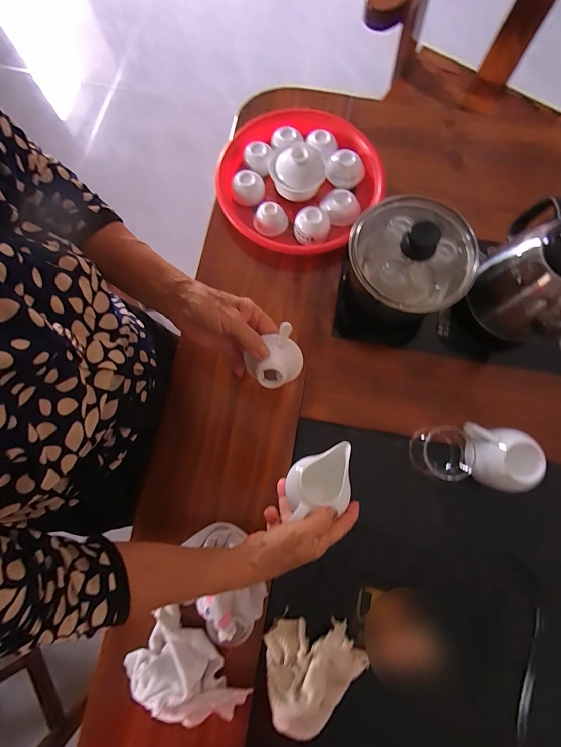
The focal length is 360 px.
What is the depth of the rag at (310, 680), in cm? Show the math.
Edges: (301, 617), (301, 742)
Physical size ≈ 14.2 cm
Apparent size = 742 − 617 = 125 px
Distance from the camera = focal length × physical size ÷ apparent size = 360 × 14.2 ÷ 125 = 40.9 cm
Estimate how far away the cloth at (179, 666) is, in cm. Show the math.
Edges: (155, 612), (247, 698)
Physical size ≈ 14.0 cm
Apparent size = √((247 − 155)² + (698 − 612)²) = 126 px
Distance from the camera = focal length × physical size ÷ apparent size = 360 × 14.0 ÷ 126 = 40.0 cm
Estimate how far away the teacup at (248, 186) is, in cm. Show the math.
Edges: (248, 169), (248, 207)
Physical size ≈ 5.9 cm
Apparent size = 207 − 169 = 38 px
Distance from the camera = focal length × physical size ÷ apparent size = 360 × 5.9 ÷ 38 = 55.9 cm
